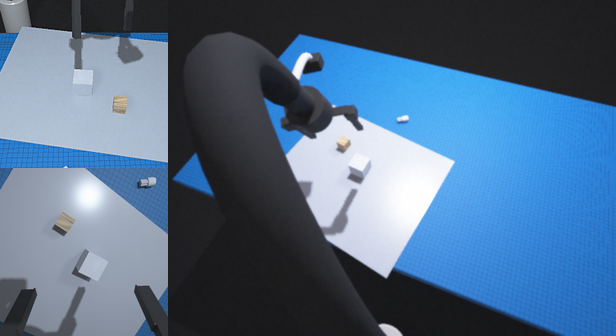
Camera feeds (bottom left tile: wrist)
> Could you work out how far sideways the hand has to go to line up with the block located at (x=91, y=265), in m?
right: 0.013 m
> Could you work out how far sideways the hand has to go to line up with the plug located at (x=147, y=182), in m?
right: 0.131 m
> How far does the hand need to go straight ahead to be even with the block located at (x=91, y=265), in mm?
107 mm
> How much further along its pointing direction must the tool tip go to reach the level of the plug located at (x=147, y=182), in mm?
209 mm
